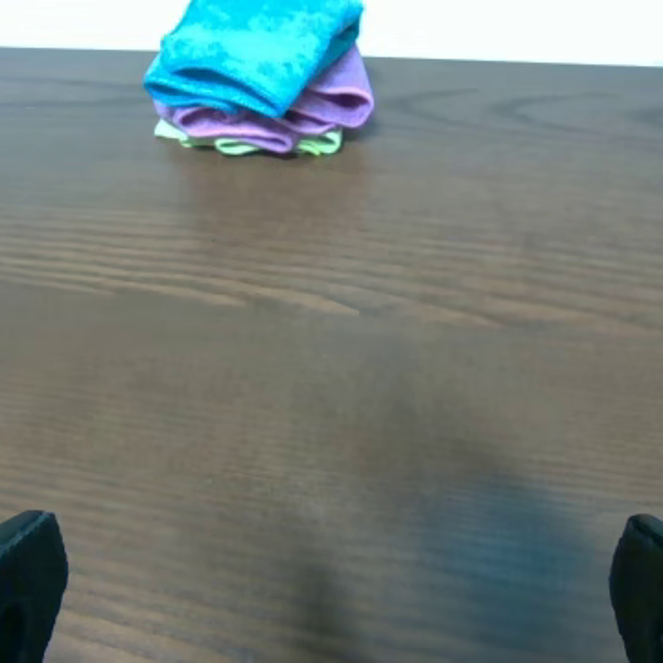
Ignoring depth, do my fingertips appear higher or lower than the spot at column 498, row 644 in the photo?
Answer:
higher
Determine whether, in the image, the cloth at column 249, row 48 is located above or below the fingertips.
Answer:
above
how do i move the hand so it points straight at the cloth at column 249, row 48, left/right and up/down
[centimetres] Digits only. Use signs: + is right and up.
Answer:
[-5.5, 6.7]
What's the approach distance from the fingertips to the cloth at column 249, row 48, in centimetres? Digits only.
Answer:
36.0
